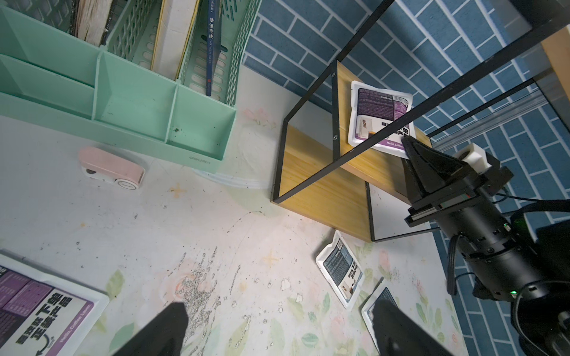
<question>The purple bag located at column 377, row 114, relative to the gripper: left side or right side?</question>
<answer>right</answer>
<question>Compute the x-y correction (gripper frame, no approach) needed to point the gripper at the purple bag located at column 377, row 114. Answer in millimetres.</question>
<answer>right: 148, up: 49</answer>
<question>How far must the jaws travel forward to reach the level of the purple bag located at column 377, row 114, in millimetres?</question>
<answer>252</answer>
